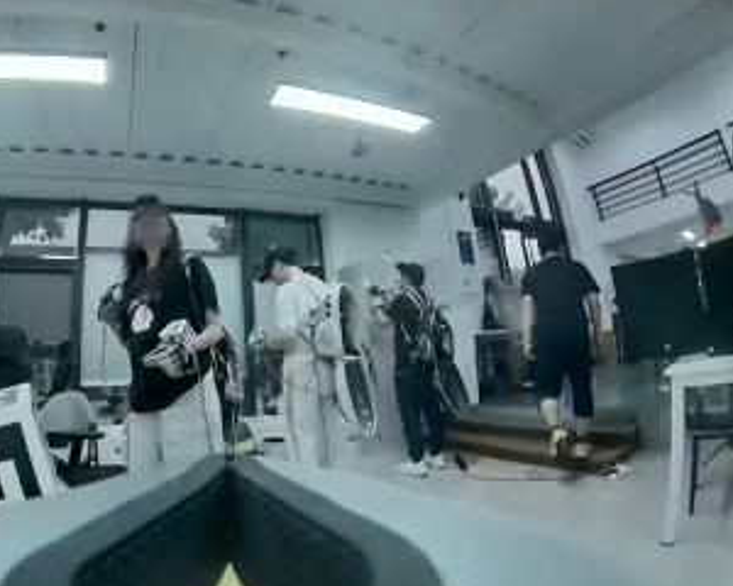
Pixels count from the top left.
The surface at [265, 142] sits 3.14 m from the camera.
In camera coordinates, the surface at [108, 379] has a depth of 2.76 m.
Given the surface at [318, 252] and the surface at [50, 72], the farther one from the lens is the surface at [318, 252].
